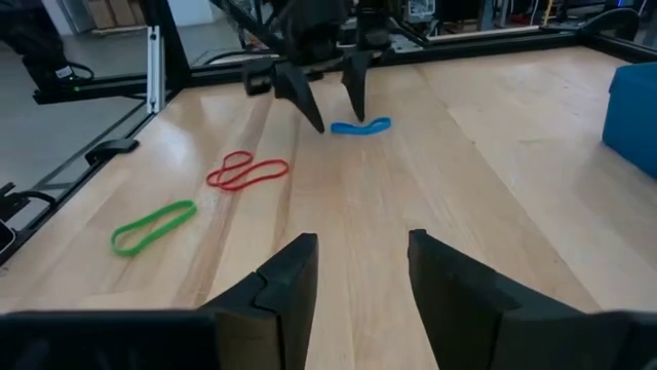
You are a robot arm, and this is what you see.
Input: Straight-line distance, point (167, 85) to point (430, 324)? Give it in mm.
Output: 629 millimetres
Input: What is the depth value of point (388, 346)? Give it in mm.
Output: 185 millimetres
Input: How far is point (231, 176) from me, looking through this camera? Give it in mm.
Output: 344 millimetres
